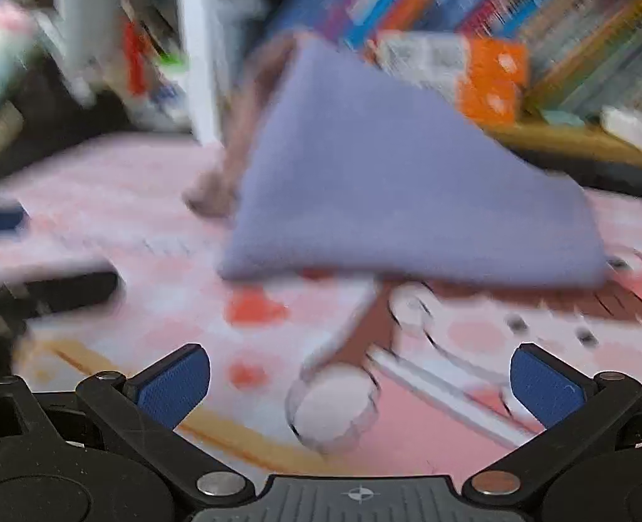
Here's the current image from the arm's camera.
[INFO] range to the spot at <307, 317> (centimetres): 24.2
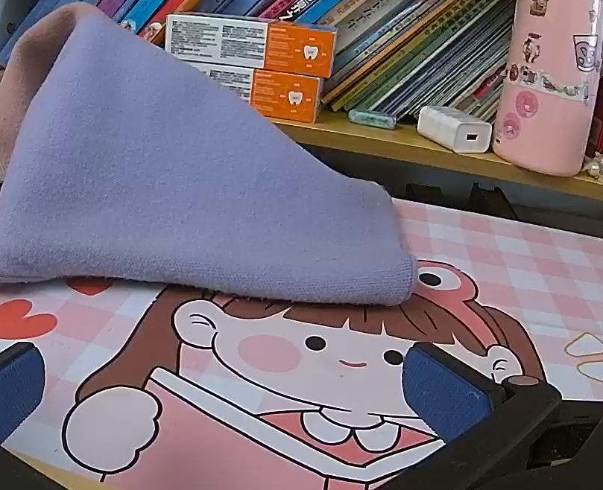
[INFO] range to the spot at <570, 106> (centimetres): 40.0
